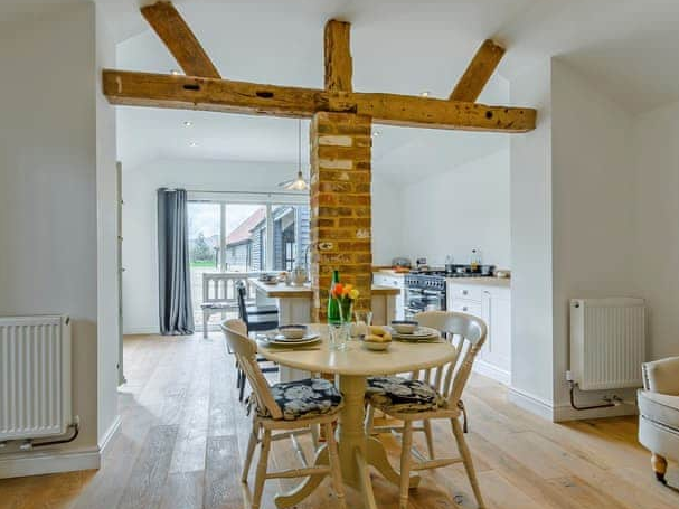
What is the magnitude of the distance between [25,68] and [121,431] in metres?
2.21

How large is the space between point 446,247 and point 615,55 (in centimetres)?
350

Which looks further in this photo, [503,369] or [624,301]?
[503,369]

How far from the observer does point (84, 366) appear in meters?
2.43

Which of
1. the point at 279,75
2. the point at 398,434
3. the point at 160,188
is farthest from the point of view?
the point at 160,188

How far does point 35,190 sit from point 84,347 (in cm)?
87

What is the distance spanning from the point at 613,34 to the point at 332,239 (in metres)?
2.16

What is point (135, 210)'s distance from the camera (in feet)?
21.0

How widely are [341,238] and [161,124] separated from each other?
3175mm

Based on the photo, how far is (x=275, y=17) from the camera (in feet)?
9.58

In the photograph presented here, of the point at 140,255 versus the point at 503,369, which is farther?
the point at 140,255

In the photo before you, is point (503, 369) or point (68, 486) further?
point (503, 369)

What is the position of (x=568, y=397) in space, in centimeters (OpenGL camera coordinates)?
(160, -100, -313)

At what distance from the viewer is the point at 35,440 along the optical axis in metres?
2.35

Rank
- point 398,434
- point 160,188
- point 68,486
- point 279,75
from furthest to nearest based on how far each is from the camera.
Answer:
point 160,188 > point 279,75 > point 398,434 > point 68,486

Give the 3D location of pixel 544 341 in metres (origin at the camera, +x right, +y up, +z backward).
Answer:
(1.46, -0.62, -3.19)

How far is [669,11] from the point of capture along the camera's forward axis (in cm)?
249

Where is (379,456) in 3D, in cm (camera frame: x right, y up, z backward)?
(20, -98, -217)

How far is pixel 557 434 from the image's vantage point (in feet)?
9.39

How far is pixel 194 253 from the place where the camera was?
6.74m

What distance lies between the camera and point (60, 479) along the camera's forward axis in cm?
230

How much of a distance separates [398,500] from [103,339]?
183 cm

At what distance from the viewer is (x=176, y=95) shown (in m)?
2.64
